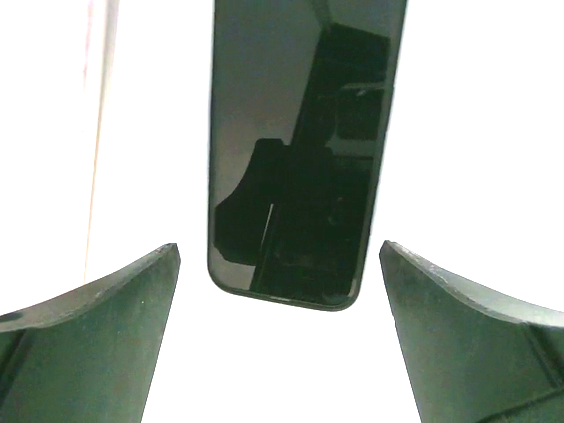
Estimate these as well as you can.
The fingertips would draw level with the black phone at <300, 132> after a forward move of 41 mm.
